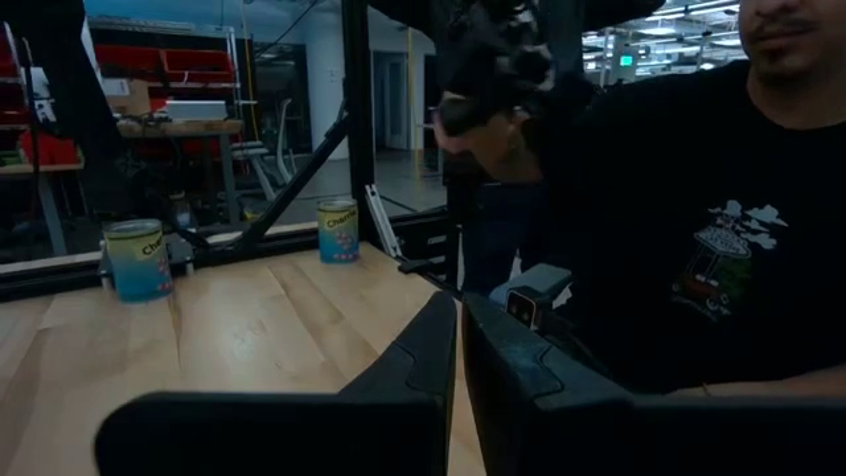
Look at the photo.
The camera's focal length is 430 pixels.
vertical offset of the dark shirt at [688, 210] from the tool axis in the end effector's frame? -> 3 in down.
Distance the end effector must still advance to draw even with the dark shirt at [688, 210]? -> 14 in.
